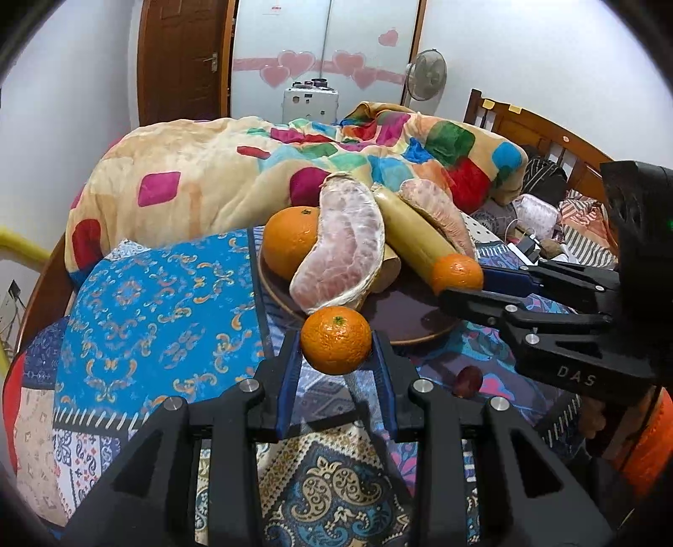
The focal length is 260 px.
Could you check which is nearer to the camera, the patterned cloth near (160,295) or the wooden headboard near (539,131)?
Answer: patterned cloth
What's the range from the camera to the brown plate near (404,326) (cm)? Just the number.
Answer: 18.1
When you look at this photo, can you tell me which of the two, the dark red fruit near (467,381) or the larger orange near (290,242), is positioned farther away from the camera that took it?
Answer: larger orange
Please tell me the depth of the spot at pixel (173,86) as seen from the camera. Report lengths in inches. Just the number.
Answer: 61.5
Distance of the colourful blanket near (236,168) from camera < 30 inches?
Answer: yes
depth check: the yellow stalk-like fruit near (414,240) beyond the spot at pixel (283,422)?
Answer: yes
